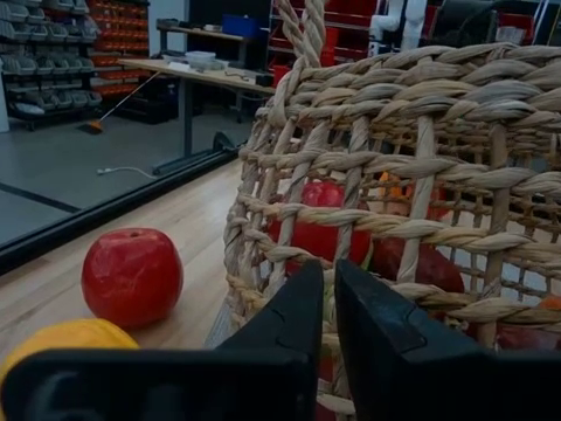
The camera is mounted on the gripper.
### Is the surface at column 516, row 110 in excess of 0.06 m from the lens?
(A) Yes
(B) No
A

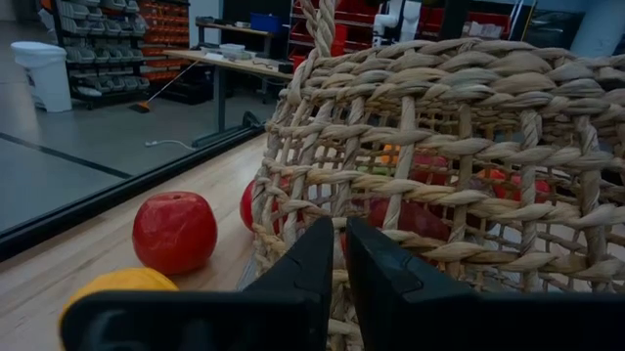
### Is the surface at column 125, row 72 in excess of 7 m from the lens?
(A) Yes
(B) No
B

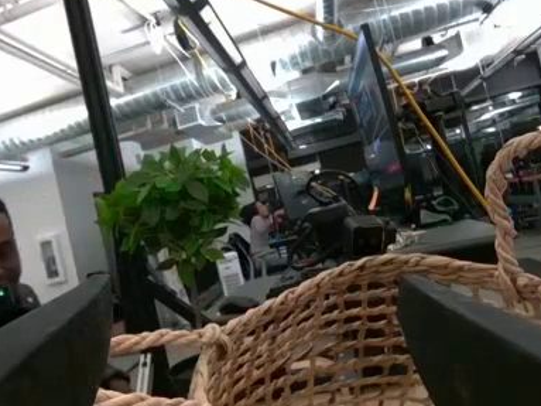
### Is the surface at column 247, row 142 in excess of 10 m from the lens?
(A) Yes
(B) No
B

